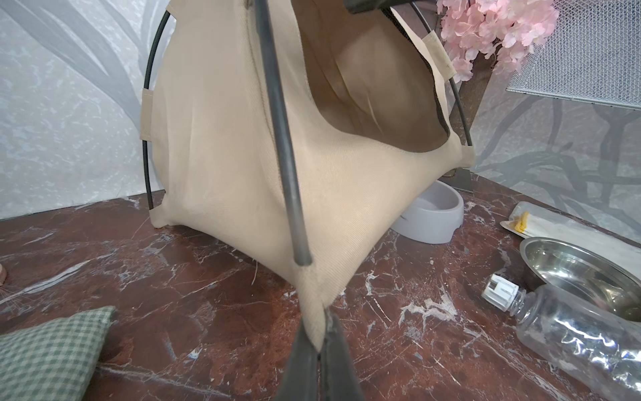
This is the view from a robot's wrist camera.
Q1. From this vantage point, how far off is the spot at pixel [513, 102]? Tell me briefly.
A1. Roughly 60.2 centimetres from the viewpoint.

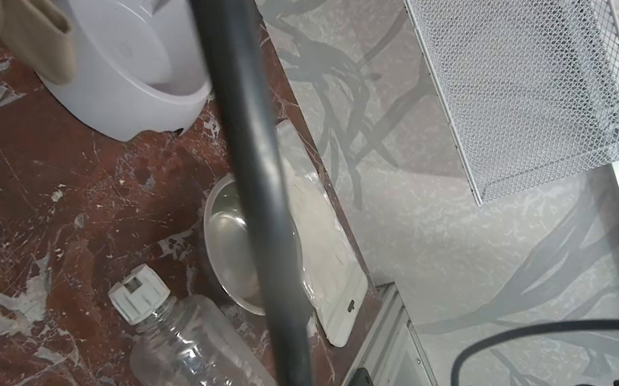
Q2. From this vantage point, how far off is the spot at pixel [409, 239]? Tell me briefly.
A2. Roughly 65.9 centimetres from the viewpoint.

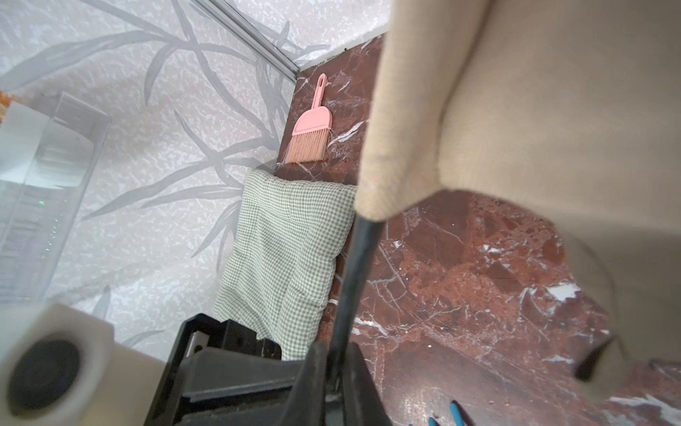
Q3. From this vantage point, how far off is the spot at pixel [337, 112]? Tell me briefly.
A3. Roughly 49.4 centimetres from the viewpoint.

